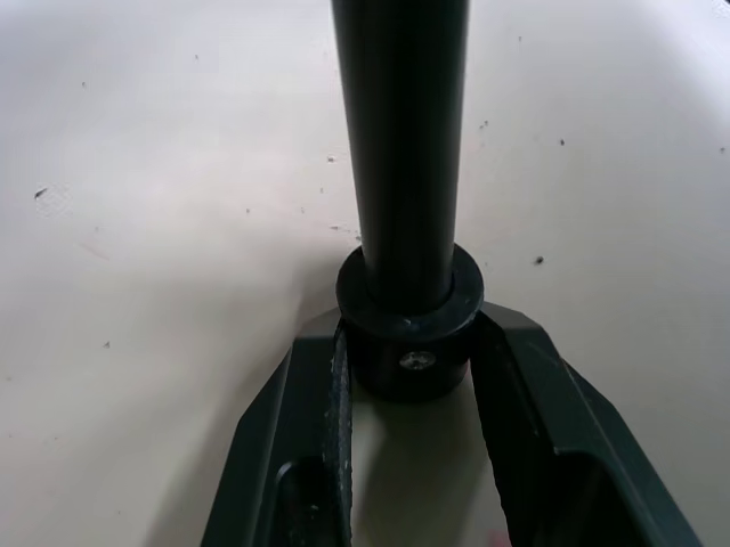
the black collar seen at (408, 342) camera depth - 76 millimetres
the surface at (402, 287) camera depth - 76 millimetres
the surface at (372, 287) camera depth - 80 millimetres
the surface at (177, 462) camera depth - 89 millimetres
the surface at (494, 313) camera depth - 81 millimetres
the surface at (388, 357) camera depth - 80 millimetres
